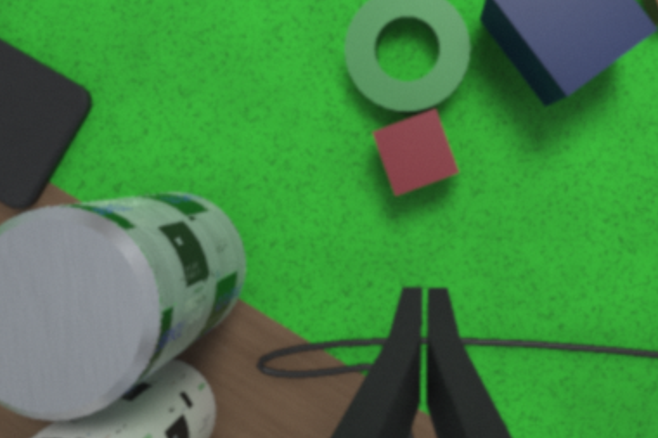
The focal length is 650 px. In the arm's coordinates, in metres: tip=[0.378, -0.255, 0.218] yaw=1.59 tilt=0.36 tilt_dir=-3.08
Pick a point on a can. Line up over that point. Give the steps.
Can: at (92, 298)
Spot straight below the gripper: (432, 228)
Gap right in the image ≈ -0.116 m
Gap up in the image ≈ -0.015 m
Image right, in the arm's axes = (cos(yaw), sin(yaw)) = (cos(1.59), sin(1.59)) = (-0.019, 1.000)
Image up, in the arm's axes = (-sin(yaw), cos(yaw)) = (-1.000, -0.019)
Move = gap right · image right + gap up · image up = -0.116 · (-0.019, 1.000) + (-0.015) · (-1.000, -0.019) = (0.017, -0.116) m
Target = tip + move = (0.378, -0.255) + (0.017, -0.116) = (0.395, -0.371) m
Distance to move = √(0.017² + (-0.116)²) = 0.117 m
Already lined up (within 0.02 m)? 0.117 ≥ 0.02, so no
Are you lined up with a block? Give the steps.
Block: at (563, 18)
Spot straight below the gripper: (432, 228)
Gap right in the image ≈ 0.054 m
Gap up in the image ≈ 0.096 m
Image right, in the arm's axes = (cos(yaw), sin(yaw)) = (cos(1.59), sin(1.59)) = (-0.019, 1.000)
Image up, in the arm's axes = (-sin(yaw), cos(yaw)) = (-1.000, -0.019)
Move = gap right · image right + gap up · image up = 0.054 · (-0.019, 1.000) + 0.096 · (-1.000, -0.019) = (-0.097, 0.052) m
Target = tip + move = (0.378, -0.255) + (-0.097, 0.052) = (0.281, -0.203) m
Distance to move = √((-0.097)² + 0.052²) = 0.110 m
Lined up (within 0.02 m)? 0.110 ≥ 0.02, so no
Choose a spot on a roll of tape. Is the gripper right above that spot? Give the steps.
Roll of tape: at (385, 21)
Spot straight below the gripper: (432, 228)
Gap right in the image ≈ -0.025 m
Gap up in the image ≈ 0.101 m
Image right, in the arm's axes = (cos(yaw), sin(yaw)) = (cos(1.59), sin(1.59)) = (-0.019, 1.000)
Image up, in the arm's axes = (-sin(yaw), cos(yaw)) = (-1.000, -0.019)
Move = gap right · image right + gap up · image up = -0.025 · (-0.019, 1.000) + 0.101 · (-1.000, -0.019) = (-0.101, -0.027) m
Target = tip + move = (0.378, -0.255) + (-0.101, -0.027) = (0.277, -0.282) m
Distance to move = √((-0.101)² + (-0.027)²) = 0.105 m
Lined up (within 0.02 m)? 0.105 ≥ 0.02, so no
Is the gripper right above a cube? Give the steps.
Cube: at (416, 153)
Spot straight below the gripper: (432, 228)
Gap right in the image ≈ -0.008 m
Gap up in the image ≈ 0.038 m
Image right, in the arm's axes = (cos(yaw), sin(yaw)) = (cos(1.59), sin(1.59)) = (-0.019, 1.000)
Image up, in the arm's axes = (-sin(yaw), cos(yaw)) = (-1.000, -0.019)
Move = gap right · image right + gap up · image up = -0.008 · (-0.019, 1.000) + 0.038 · (-1.000, -0.019) = (-0.038, -0.009) m
Target = tip + move = (0.378, -0.255) + (-0.038, -0.009) = (0.340, -0.264) m
Distance to move = √((-0.038)² + (-0.009)²) = 0.039 m
Lined up (within 0.02 m)? 0.039 ≥ 0.02, so no
